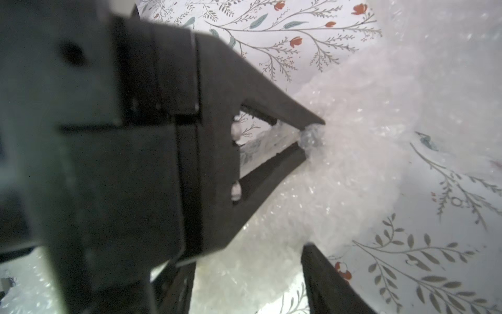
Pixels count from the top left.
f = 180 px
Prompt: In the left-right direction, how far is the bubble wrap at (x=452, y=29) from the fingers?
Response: From here, 5.0 in right.

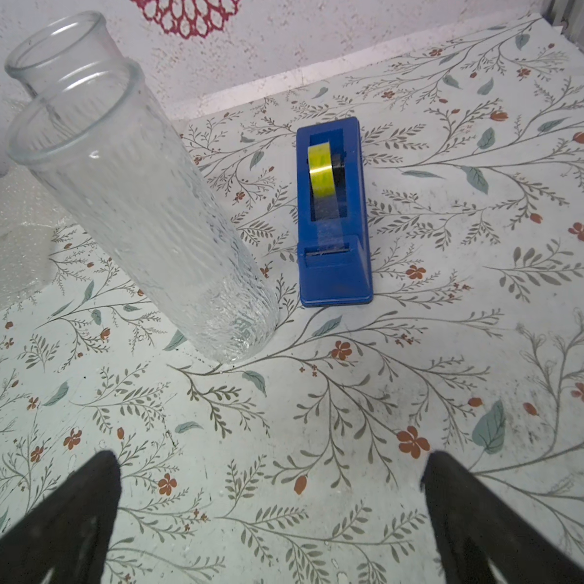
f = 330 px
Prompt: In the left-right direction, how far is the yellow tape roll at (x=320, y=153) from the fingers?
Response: From here, 1.4 in right.

